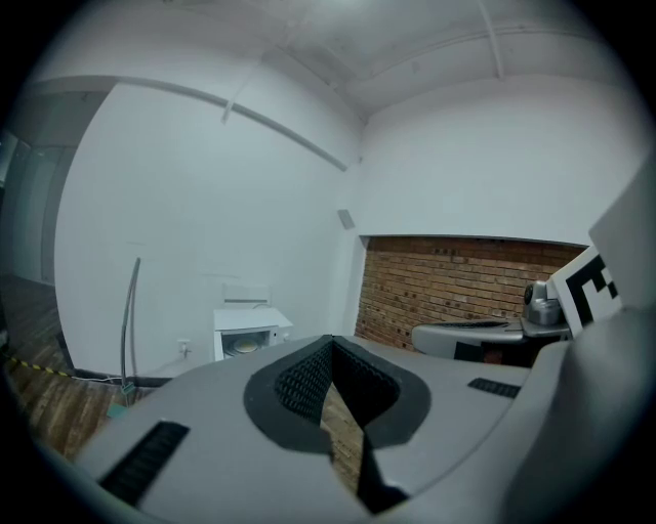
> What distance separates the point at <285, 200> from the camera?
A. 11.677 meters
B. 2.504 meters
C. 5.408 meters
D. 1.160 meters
D
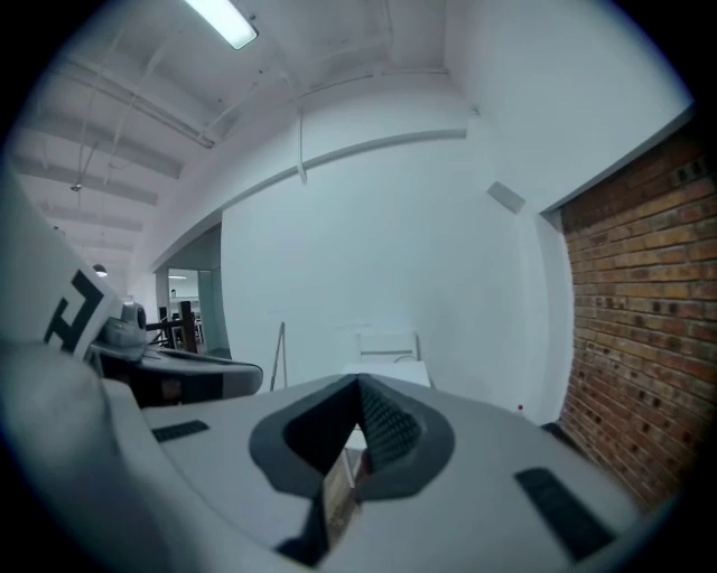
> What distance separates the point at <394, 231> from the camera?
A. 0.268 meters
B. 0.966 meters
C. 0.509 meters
B
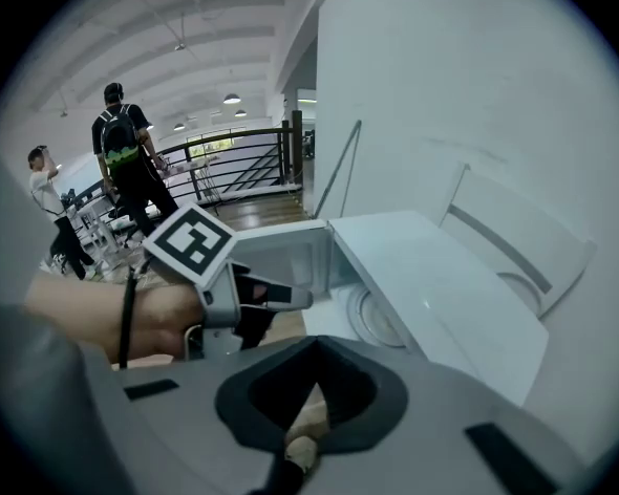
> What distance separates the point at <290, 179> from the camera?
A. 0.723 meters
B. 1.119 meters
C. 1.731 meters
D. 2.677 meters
D
